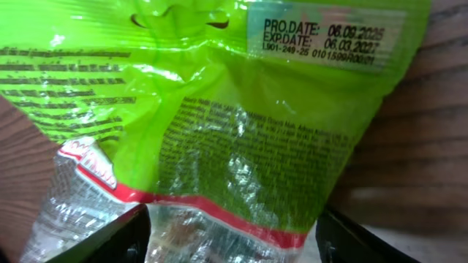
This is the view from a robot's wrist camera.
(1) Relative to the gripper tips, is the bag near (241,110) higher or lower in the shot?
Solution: higher
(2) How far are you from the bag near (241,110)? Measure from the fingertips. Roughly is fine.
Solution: 4 centimetres
